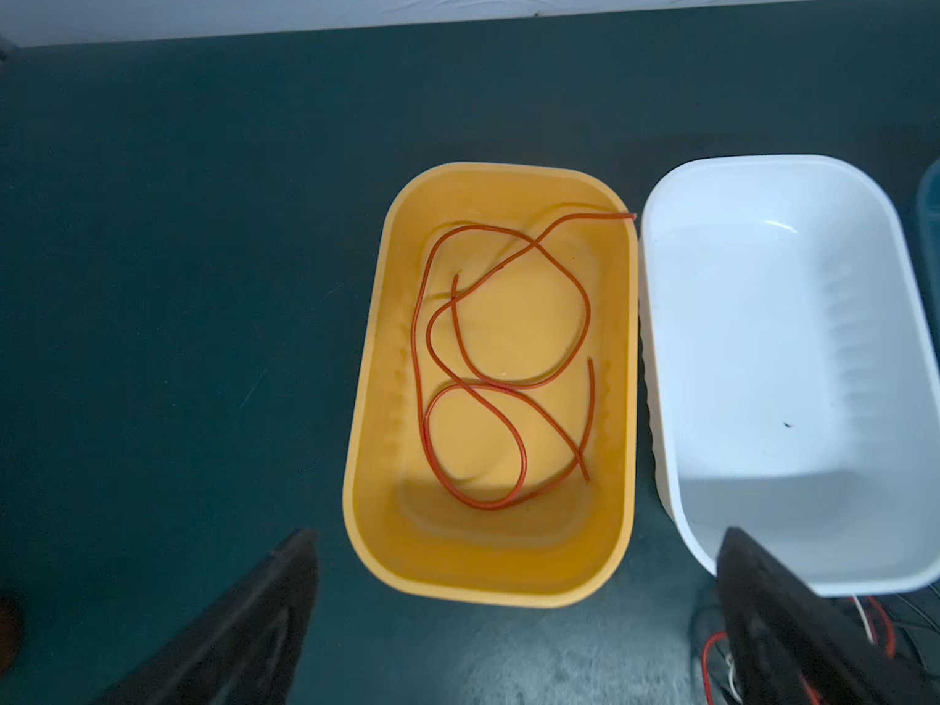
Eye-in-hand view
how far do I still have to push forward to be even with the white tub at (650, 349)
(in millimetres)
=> Approx. 158 mm.
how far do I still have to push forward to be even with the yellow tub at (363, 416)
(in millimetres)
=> Approx. 135 mm.
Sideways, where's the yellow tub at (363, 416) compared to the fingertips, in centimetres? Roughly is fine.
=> 9 cm to the left, more or less.
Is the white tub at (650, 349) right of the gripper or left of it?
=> Pretty sure it's right.
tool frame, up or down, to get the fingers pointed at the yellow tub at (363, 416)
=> Go down.
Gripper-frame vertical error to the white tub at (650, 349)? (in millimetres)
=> The gripper should go 40 mm down.
